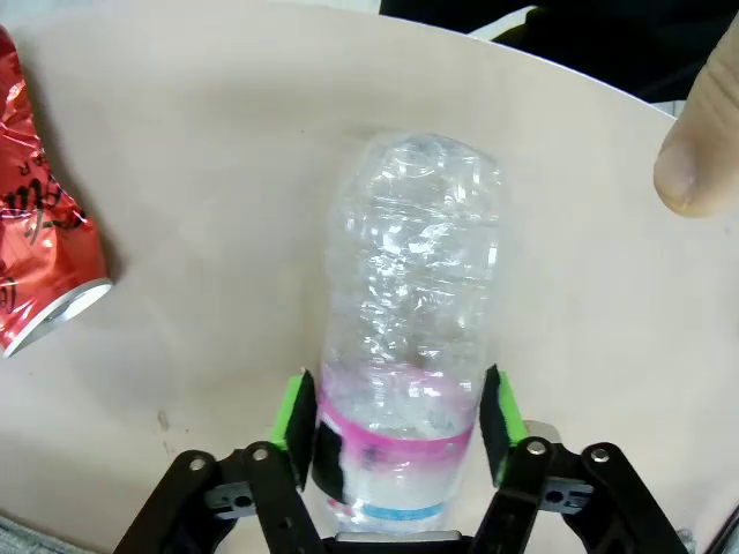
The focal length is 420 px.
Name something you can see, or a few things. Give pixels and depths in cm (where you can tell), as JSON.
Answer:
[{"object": "crushed red can", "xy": [35, 266], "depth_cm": 9.7}, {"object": "clear bottle", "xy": [410, 290]}, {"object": "table", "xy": [209, 173], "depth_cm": 13.7}]

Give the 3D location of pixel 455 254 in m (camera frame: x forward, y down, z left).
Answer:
(0.108, -0.008, -0.022)

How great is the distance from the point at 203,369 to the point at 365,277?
3.28 inches

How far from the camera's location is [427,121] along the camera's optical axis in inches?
5.62

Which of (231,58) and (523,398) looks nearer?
(231,58)

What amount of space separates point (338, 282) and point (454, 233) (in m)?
0.035

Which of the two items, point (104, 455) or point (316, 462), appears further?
point (104, 455)

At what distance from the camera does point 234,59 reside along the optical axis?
12.8 cm

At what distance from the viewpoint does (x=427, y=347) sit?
0.364 feet

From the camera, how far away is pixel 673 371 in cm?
18.8

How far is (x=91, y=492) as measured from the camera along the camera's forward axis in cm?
15.8

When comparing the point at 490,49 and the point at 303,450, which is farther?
the point at 490,49

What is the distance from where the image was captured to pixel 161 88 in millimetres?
126

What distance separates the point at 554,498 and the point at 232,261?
12.8 centimetres

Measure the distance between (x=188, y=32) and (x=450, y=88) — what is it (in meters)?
0.099

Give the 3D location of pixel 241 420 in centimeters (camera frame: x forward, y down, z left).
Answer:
(15.9, 5.6, 5.4)

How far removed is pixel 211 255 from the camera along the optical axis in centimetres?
14.3

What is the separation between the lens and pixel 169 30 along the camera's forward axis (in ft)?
0.398
